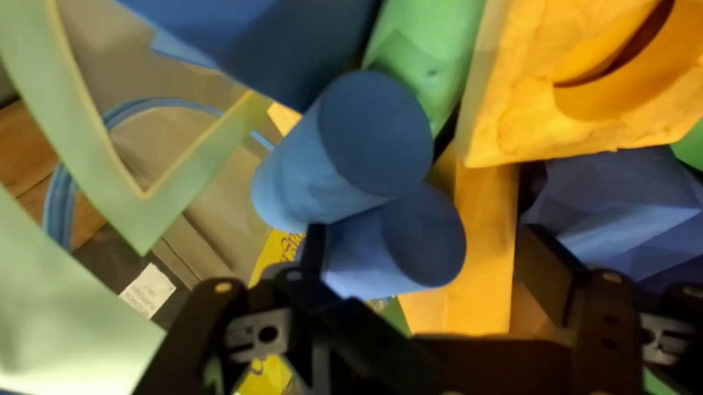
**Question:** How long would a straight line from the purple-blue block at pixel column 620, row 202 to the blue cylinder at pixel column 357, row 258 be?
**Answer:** About 9.2 centimetres.

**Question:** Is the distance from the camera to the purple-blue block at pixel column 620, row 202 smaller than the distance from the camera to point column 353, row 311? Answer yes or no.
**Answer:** no

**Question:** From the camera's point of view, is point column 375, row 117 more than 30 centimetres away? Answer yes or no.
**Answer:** no

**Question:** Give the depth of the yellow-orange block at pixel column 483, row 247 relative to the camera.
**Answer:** Somewhere near 16.1 centimetres.

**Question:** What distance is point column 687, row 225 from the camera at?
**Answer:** Close to 14.2 centimetres.

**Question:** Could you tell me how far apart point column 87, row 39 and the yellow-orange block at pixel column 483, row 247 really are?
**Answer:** That's roughly 221.5 centimetres.

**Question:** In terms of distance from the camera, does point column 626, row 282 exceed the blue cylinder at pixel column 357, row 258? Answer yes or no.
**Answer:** no

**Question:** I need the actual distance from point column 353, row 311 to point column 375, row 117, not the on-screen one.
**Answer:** Estimated: 6.0 centimetres.

